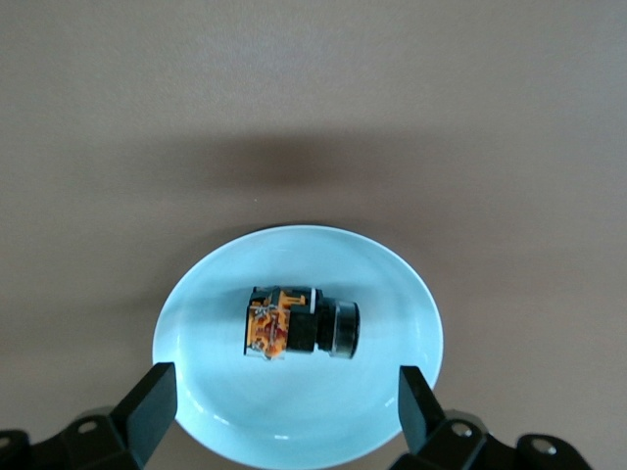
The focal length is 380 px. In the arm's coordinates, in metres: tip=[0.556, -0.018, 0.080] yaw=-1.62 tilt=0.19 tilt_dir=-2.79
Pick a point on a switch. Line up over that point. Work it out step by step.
Switch: pixel (299, 323)
Spot straight below the gripper: (288, 312)
Gap right in the picture ≈ 0.006 m
Gap up in the picture ≈ -0.007 m
Picture right, in the arm's axes = (cos(yaw), sin(yaw)) = (cos(-1.62), sin(-1.62)) = (-0.049, -0.999)
Picture up, in the arm's axes = (-sin(yaw), cos(yaw)) = (0.999, -0.049)
Move = gap right × picture right + gap up × picture up = 0.006 × (-0.049, -0.999) + (-0.007) × (0.999, -0.049) = (-0.007, -0.006) m
Target = tip + move = (0.556, -0.018) + (-0.007, -0.006) = (0.549, -0.024) m
Length of the move = √((-0.007)² + (-0.006)²) = 0.009 m
Lined up to begin with (within 0.02 m)? 0.009 < 0.02, so yes
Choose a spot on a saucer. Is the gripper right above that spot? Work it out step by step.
Saucer: pixel (392, 284)
Spot straight below the gripper: (288, 312)
Gap right in the picture ≈ 0.068 m
Gap up in the picture ≈ 0.002 m
Picture right, in the arm's axes = (cos(yaw), sin(yaw)) = (cos(-1.62), sin(-1.62)) = (-0.049, -0.999)
Picture up, in the arm's axes = (-sin(yaw), cos(yaw)) = (0.999, -0.049)
Move = gap right × picture right + gap up × picture up = 0.068 × (-0.049, -0.999) + 0.002 × (0.999, -0.049) = (-0.001, -0.068) m
Target = tip + move = (0.556, -0.018) + (-0.001, -0.068) = (0.555, -0.086) m
Length of the move = √((-0.001)² + (-0.068)²) = 0.068 m
Lined up (within 0.02 m)? 0.068 ≥ 0.02, so no
